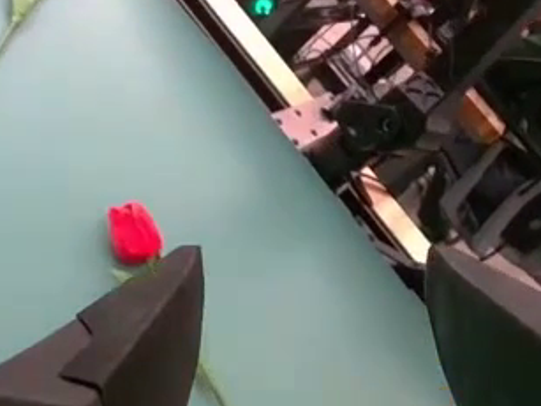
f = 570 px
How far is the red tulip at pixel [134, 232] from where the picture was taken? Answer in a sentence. The red tulip at pixel [134, 232] lies at roughly 16.0 inches from the camera.
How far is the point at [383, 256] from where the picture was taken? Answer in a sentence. The point at [383, 256] lies at roughly 25.2 inches from the camera.
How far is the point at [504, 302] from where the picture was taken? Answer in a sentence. The point at [504, 302] lies at roughly 3.2 inches from the camera.
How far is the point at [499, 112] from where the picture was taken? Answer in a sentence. The point at [499, 112] lies at roughly 66.8 inches from the camera.
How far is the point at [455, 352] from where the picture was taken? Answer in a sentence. The point at [455, 352] lies at roughly 3.7 inches from the camera.
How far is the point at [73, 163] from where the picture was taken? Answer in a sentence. The point at [73, 163] lies at roughly 17.0 inches from the camera.
